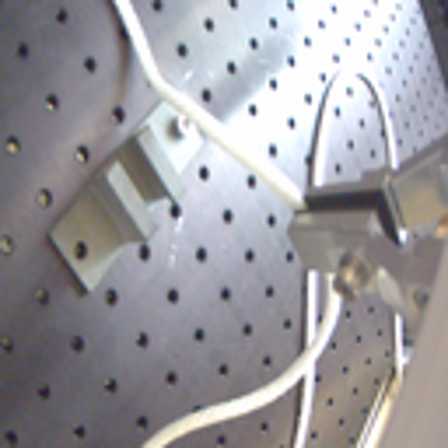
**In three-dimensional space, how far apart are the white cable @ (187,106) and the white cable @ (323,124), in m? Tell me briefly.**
About 0.131 m, straight-line.

